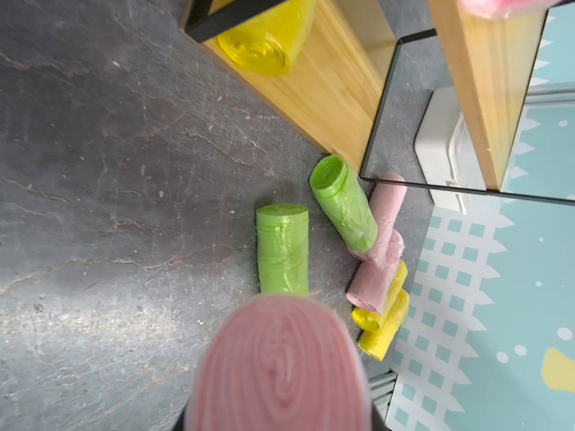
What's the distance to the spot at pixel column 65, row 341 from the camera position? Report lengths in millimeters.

183 millimeters.

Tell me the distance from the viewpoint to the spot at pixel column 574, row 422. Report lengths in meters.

0.534 meters.

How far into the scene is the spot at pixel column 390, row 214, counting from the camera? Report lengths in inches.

17.2 inches.

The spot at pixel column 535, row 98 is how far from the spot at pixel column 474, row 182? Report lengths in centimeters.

34.5 centimeters.

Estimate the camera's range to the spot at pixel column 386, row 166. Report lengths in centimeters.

49.0 centimeters.

